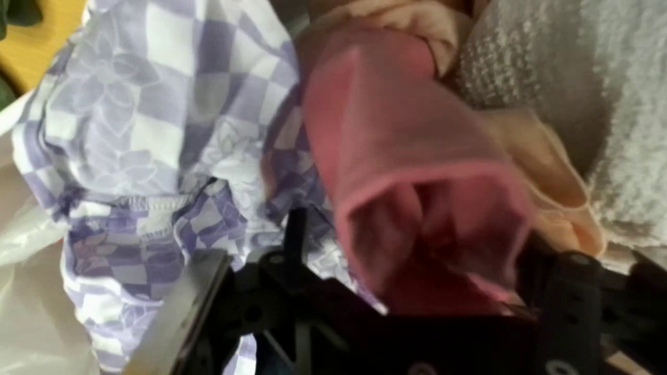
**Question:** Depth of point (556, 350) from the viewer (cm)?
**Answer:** 7.4

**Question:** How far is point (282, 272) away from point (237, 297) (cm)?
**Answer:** 1.4

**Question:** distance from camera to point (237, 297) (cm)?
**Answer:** 10.8

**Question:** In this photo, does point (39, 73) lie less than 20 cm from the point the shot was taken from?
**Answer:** No

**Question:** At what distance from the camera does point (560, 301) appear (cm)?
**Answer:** 8.8

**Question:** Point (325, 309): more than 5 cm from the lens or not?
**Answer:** Yes

